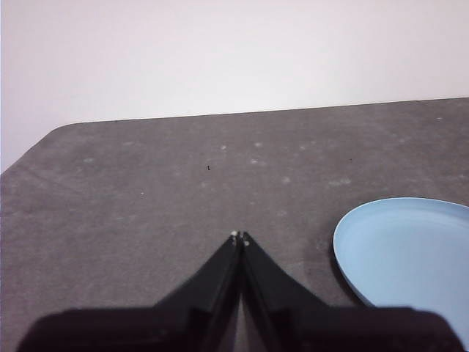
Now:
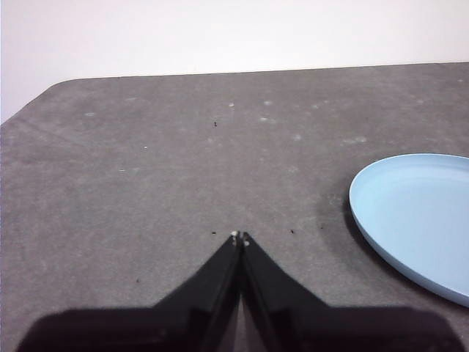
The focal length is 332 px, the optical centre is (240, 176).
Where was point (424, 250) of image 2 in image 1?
[404, 294]
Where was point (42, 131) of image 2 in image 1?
[42, 179]
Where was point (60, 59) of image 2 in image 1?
[60, 105]
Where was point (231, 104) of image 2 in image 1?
[224, 146]
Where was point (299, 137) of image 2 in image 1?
[288, 180]
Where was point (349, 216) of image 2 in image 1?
[334, 261]
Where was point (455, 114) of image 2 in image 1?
[434, 153]
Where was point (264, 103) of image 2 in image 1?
[255, 144]
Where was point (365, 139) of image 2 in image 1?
[349, 181]
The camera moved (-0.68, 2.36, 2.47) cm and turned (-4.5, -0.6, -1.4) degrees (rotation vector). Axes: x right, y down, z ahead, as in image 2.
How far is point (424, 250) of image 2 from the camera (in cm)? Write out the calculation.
Same point in image 1: (404, 294)
Lens distortion: small
Without the rotation = (404, 294) rotated by (4.5, 0.6, 1.4) degrees = (402, 270)
Disparity in x = 402 − 424 = -22 px
Pixels from centre = 402 − 240 = 162 px
Depth = (focal length × move right − pixels from centre × move ahead) ÷ disparity = (332 × (-0.68) − 162 × 2.47) ÷ (-22) = (-225.76 − 400.14) ÷ (-22) = -625.9 ÷ (-22) = 28.4 cm
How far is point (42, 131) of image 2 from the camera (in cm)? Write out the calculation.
Same point in image 1: (42, 179)
Lens distortion: small
Without the rotation = (42, 179) rotated by (4.5, 0.6, 1.4) degrees = (46, 148)
Disparity in y = 148 − 131 = 17 px
Pixels from centre = 148 − 176 = -28 px
Depth = (focal length × move down − pixels from centre × move ahead) ÷ disparity = (332 × 2.36 − (-28) × 2.47) ÷ 17 = (783.52 − (-69.16)) ÷ 17 = 852.68 ÷ 17 = 50.2 cm
